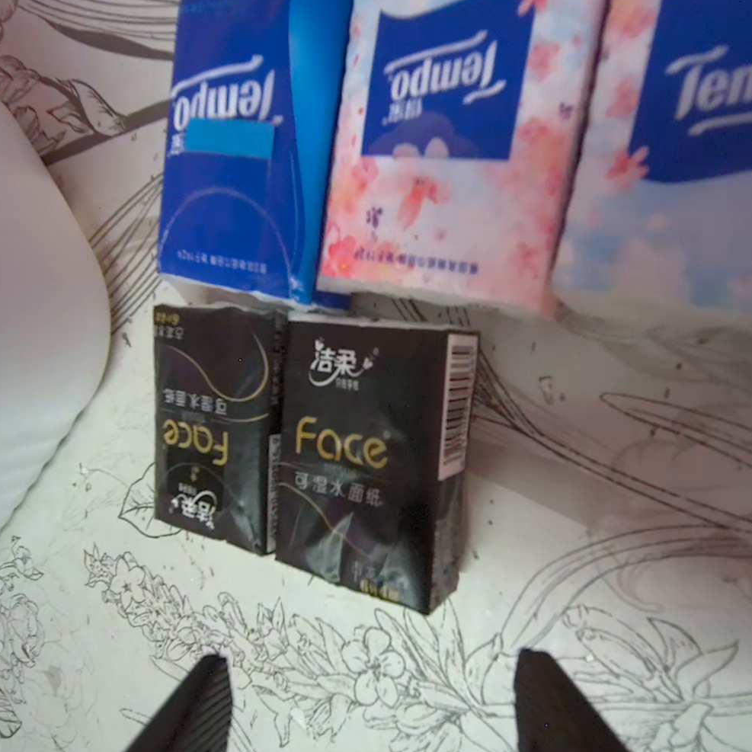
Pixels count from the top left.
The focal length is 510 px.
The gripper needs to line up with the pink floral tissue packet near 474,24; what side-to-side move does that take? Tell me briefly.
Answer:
About 0.7 inches to the right, I think.
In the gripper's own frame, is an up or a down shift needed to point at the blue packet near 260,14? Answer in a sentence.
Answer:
You'd move up.
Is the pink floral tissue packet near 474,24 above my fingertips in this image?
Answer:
Yes.
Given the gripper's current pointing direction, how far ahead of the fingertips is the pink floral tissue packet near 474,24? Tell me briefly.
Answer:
About 2.2 inches along the axis.
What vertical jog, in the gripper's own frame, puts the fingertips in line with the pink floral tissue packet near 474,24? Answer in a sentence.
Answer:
It's 4.0 inches up in the gripper's frame.
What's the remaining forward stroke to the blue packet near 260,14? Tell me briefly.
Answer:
3.2 inches in the pointing direction.
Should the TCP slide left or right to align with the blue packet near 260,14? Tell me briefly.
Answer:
From what I can see, left.
